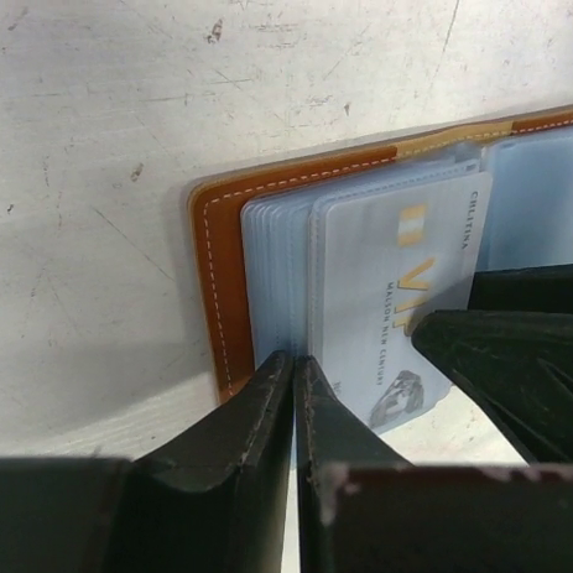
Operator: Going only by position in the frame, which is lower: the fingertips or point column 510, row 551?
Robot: In the frame, point column 510, row 551 appears lower than the fingertips.
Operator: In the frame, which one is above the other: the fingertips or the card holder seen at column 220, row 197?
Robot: In the frame, the card holder seen at column 220, row 197 is above the fingertips.
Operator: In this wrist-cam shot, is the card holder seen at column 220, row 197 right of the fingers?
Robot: No
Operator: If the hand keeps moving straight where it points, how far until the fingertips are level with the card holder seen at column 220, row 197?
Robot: I'd say 18 millimetres.
